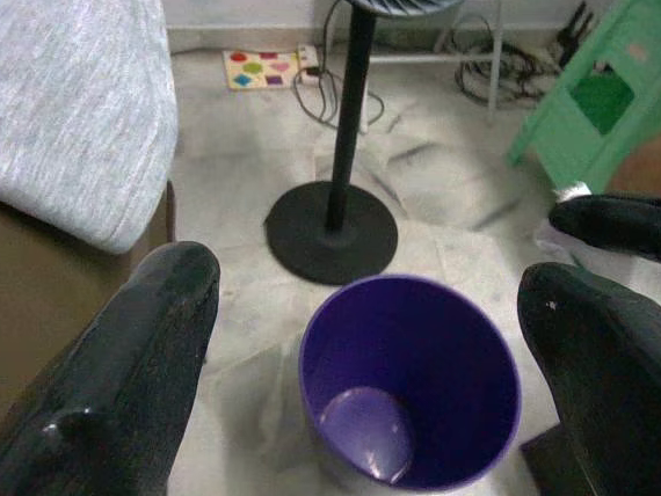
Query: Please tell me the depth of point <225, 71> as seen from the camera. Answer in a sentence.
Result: The estimated depth of point <225, 71> from the camera is 133.3 centimeters.
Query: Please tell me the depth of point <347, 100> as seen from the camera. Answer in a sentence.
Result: The estimated depth of point <347, 100> from the camera is 77.3 centimeters.
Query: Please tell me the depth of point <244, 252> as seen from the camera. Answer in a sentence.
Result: The estimated depth of point <244, 252> from the camera is 97.7 centimeters.
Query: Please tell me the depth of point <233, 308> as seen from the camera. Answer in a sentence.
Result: The estimated depth of point <233, 308> from the camera is 90.1 centimeters.
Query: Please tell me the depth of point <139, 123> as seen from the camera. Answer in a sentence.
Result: The estimated depth of point <139, 123> from the camera is 22.6 centimeters.
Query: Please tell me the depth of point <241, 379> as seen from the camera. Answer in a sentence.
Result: The estimated depth of point <241, 379> from the camera is 82.7 centimeters.
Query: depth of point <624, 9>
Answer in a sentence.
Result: The photo places point <624, 9> at a depth of 92.4 centimeters.
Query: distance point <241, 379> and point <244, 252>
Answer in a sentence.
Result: The direct distance between point <241, 379> and point <244, 252> works out to 27.0 centimeters.
